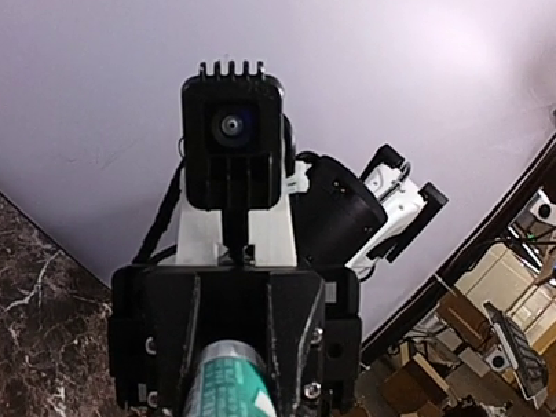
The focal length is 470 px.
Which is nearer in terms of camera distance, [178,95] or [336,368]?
[336,368]

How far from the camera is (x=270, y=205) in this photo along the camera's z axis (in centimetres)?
17.5

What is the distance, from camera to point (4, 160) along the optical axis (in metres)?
0.731

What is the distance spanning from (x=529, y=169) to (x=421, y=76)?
0.259 metres

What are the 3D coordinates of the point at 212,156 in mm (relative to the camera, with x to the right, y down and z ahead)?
(-23, -19, 168)

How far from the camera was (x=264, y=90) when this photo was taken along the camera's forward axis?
159 mm

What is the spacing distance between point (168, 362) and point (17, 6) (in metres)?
0.776

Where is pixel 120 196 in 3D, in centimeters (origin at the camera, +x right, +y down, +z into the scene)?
(-26.0, -1.9, 75.2)

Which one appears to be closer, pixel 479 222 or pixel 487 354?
pixel 479 222

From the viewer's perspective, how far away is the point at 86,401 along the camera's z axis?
0.492 metres

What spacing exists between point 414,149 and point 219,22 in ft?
1.211

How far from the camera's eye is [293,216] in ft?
0.848

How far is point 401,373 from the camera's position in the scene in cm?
356.2

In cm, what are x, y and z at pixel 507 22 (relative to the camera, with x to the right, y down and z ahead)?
(39.3, -30.0, 69.0)

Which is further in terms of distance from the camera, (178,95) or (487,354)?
(487,354)

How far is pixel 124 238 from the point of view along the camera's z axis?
77.1 centimetres

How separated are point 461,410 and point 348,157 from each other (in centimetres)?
336.3

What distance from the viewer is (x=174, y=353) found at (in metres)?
0.126

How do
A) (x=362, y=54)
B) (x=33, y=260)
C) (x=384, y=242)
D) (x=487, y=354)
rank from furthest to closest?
(x=487, y=354), (x=362, y=54), (x=33, y=260), (x=384, y=242)

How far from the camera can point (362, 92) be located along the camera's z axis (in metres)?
0.718

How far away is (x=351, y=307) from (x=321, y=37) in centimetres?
58.6

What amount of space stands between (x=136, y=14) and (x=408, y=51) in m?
0.433

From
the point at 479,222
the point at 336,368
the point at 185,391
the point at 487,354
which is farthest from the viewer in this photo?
the point at 487,354
